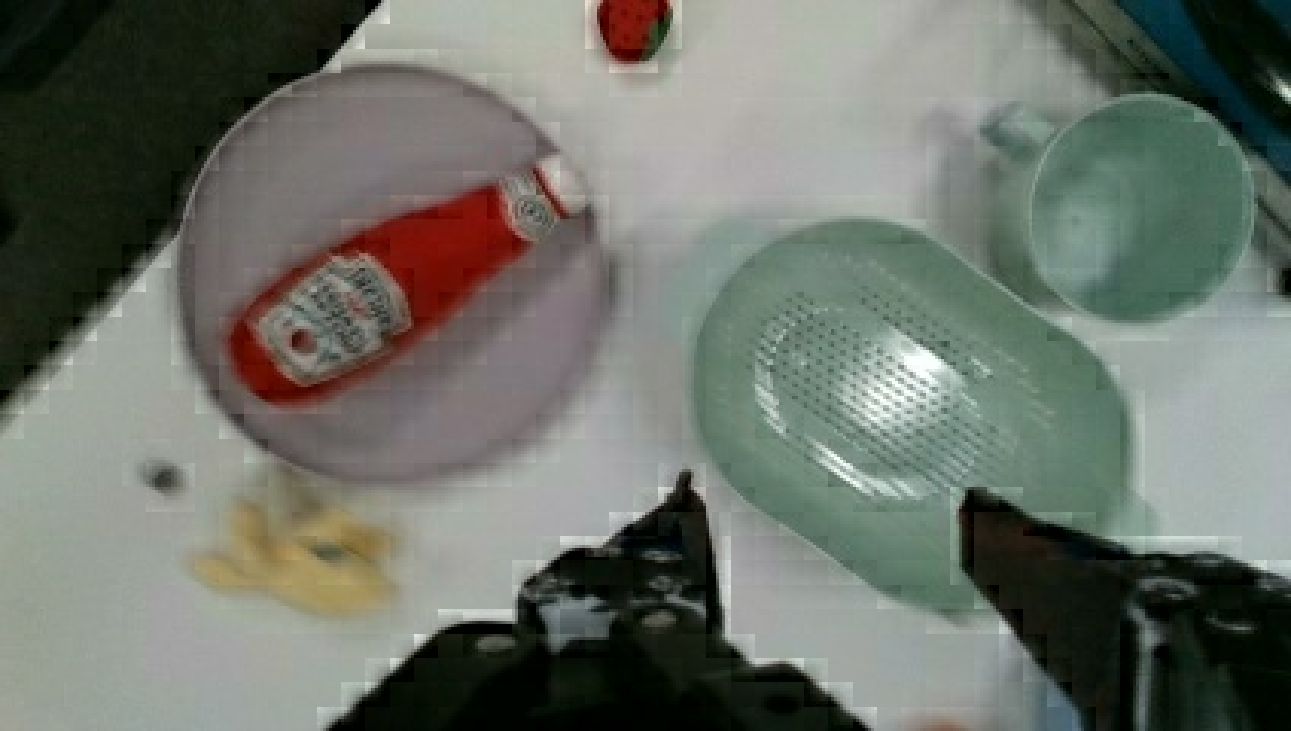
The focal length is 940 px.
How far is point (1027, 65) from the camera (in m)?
0.596
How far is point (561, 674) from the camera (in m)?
0.107
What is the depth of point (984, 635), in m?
0.590
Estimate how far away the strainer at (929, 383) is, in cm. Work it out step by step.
True span ~ 17.7 cm
Endpoints: (818, 544), (997, 286)
Span in pixels = sqrt((997 - 818)**2 + (544 - 286)**2) = 314 px
Depth = focal length * true span / span in pixels = 940 * 17.7 / 314 = 53.0 cm
